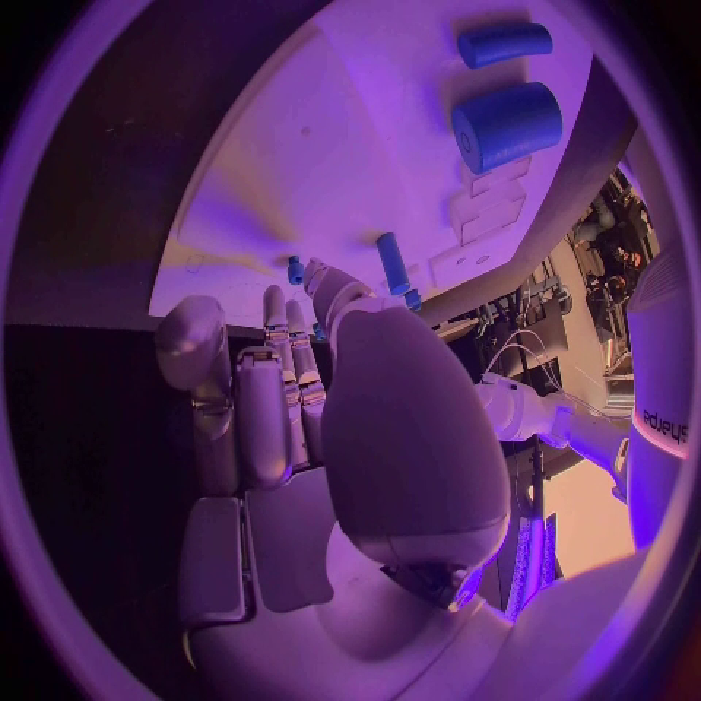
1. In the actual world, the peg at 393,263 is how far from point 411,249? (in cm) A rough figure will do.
7
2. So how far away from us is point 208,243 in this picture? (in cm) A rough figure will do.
10
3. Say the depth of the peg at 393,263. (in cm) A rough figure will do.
14
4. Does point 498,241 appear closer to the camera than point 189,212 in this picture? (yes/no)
No
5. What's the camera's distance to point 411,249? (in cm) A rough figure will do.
19
